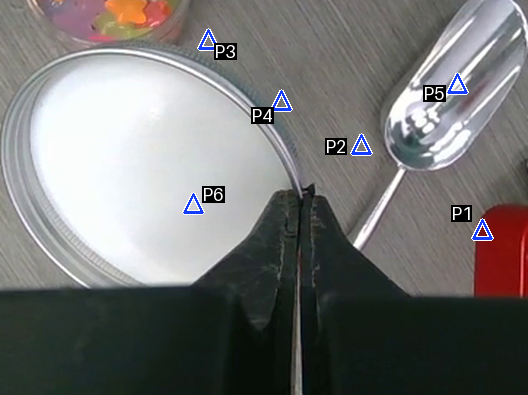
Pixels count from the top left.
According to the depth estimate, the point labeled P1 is 37.2 cm from the camera.
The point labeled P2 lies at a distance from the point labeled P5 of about 7.2 cm.
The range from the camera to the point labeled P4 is 35.2 cm.
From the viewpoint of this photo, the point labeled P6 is 16.8 cm away.
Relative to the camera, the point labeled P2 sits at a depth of 36.2 cm.
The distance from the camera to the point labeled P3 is 34.2 cm.
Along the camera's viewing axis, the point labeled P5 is 32.3 cm out.
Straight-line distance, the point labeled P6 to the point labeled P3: 19.9 cm.
